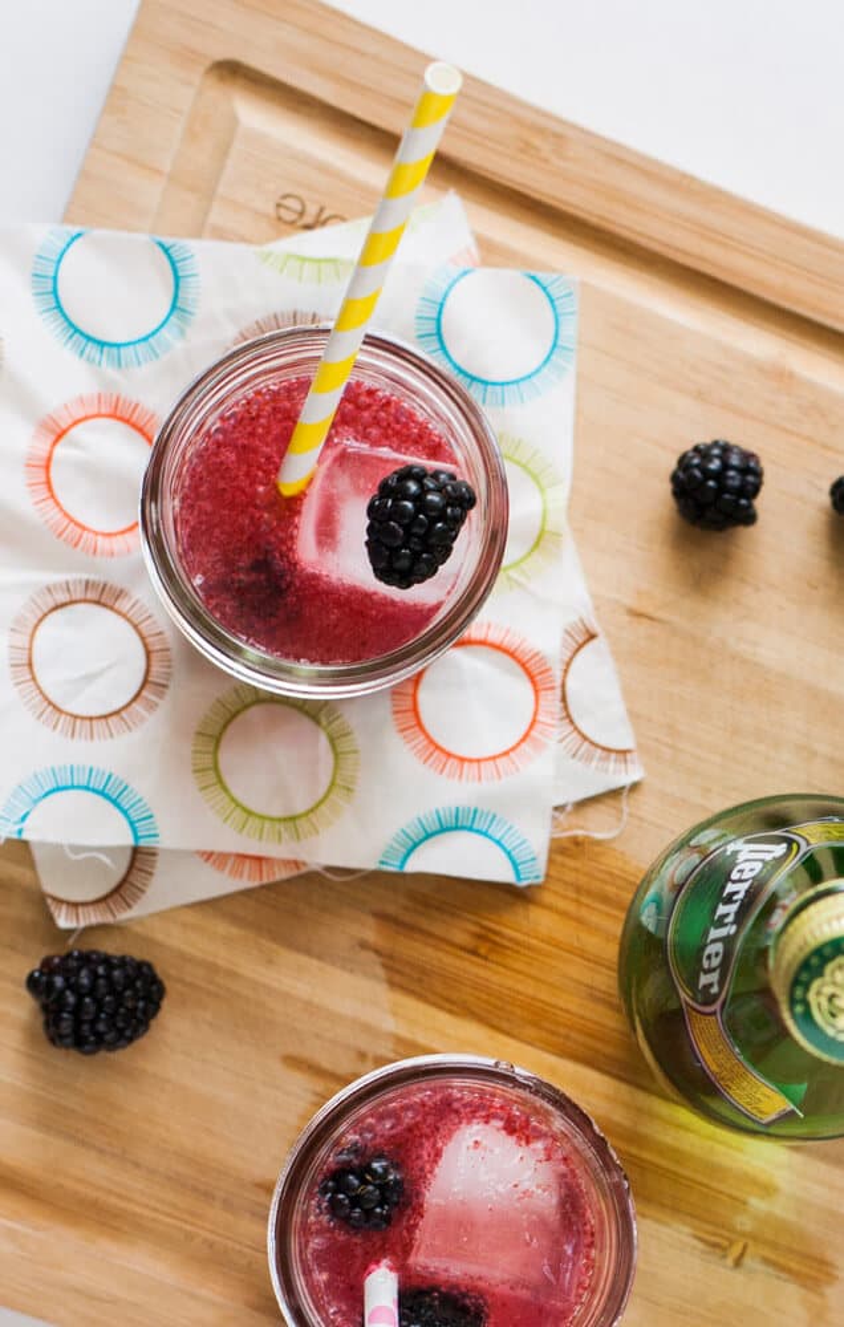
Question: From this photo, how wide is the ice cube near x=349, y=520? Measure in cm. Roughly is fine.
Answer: Approximately 3 cm

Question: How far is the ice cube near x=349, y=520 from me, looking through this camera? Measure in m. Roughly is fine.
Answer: Approximately 0.42 m

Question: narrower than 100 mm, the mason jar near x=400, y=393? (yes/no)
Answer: Yes

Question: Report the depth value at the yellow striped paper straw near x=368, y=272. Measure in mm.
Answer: Approximately 388 mm

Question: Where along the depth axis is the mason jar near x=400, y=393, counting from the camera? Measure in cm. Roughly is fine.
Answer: Approximately 44 cm

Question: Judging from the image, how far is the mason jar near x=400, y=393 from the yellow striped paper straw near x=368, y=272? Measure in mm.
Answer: Approximately 56 mm

